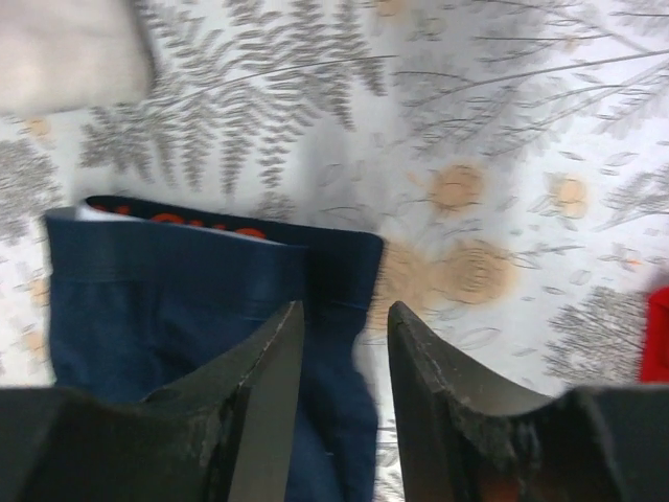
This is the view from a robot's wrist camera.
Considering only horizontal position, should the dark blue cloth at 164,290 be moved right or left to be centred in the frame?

right

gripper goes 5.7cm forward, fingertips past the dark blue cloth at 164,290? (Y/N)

Y

